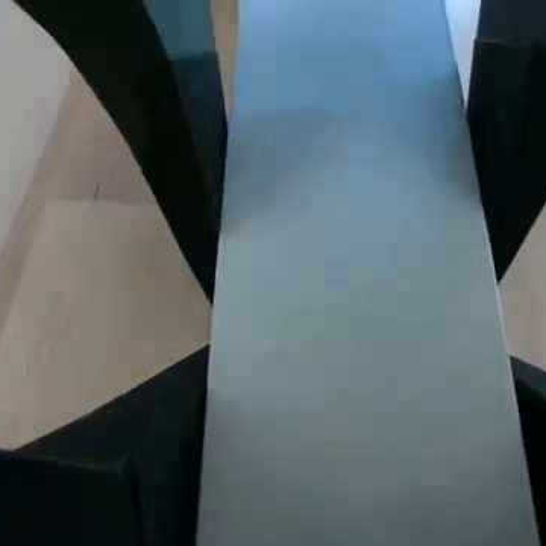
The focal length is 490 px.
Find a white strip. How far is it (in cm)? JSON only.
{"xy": [363, 449], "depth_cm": 7.4}
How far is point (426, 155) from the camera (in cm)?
9.4
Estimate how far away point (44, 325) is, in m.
0.141
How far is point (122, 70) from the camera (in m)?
0.072
